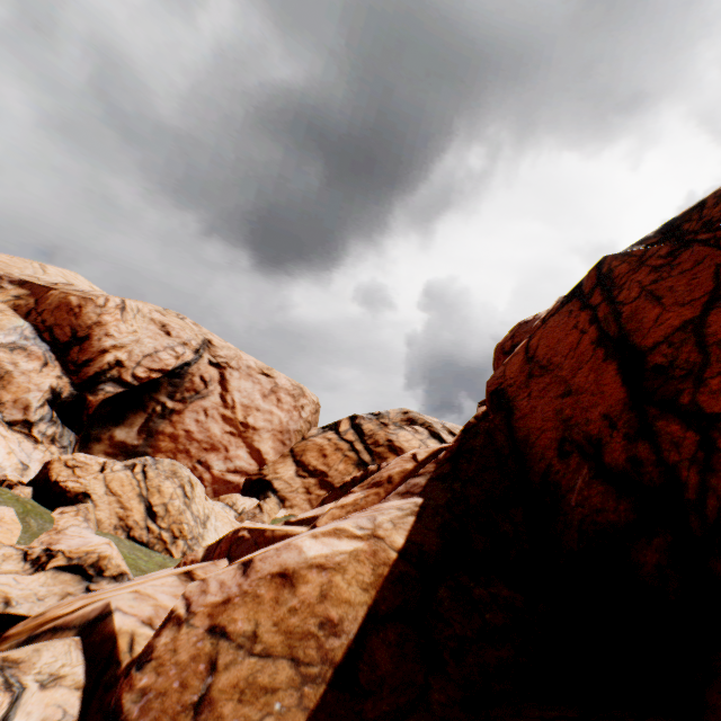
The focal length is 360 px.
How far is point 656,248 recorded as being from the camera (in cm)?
1024

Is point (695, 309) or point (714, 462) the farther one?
point (695, 309)

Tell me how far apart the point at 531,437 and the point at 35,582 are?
1617 centimetres

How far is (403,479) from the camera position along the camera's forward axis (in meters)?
14.3

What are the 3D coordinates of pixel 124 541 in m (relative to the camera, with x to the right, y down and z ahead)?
(-11.50, 8.81, 17.56)

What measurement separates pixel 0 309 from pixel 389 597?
3500 centimetres

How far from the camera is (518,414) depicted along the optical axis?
12.0 metres

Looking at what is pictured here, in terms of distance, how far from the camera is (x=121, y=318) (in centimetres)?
3083

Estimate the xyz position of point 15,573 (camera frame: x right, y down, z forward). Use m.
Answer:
(-11.12, 6.87, 11.61)

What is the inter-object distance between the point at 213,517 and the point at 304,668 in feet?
66.7

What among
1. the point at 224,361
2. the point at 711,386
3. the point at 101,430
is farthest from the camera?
the point at 224,361

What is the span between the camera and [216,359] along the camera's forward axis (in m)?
37.0

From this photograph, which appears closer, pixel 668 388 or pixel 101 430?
pixel 668 388

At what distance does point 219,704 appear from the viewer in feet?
17.3

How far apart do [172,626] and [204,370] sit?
3219 cm

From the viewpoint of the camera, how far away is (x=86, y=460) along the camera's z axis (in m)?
20.3

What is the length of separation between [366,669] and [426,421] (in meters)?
37.4

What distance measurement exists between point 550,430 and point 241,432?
3066 centimetres

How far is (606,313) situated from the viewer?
1058cm

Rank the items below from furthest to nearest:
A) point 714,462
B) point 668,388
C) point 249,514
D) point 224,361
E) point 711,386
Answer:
1. point 224,361
2. point 249,514
3. point 668,388
4. point 711,386
5. point 714,462

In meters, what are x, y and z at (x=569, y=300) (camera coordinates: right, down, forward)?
(7.51, -2.17, 12.96)

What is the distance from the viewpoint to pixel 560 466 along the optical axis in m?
9.78

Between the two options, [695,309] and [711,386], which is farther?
[695,309]
